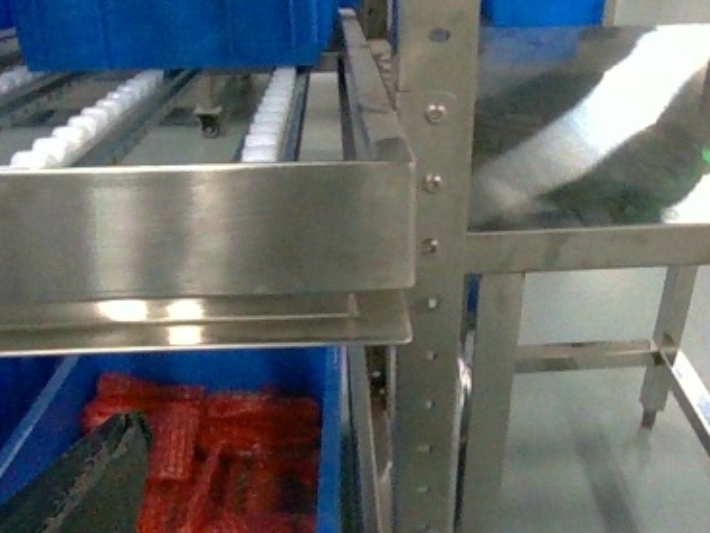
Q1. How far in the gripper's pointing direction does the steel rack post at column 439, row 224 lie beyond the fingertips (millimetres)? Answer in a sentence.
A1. Along the tool axis, the steel rack post at column 439, row 224 sits beyond the tool tip by 396 millimetres.

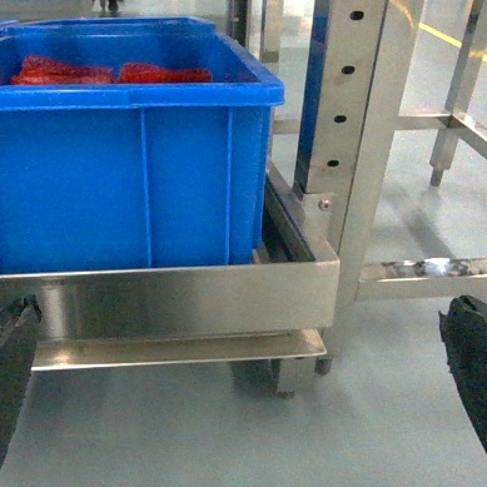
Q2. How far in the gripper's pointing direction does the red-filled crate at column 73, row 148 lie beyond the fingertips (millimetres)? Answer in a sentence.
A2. Along the tool axis, the red-filled crate at column 73, row 148 sits beyond the tool tip by 273 millimetres.

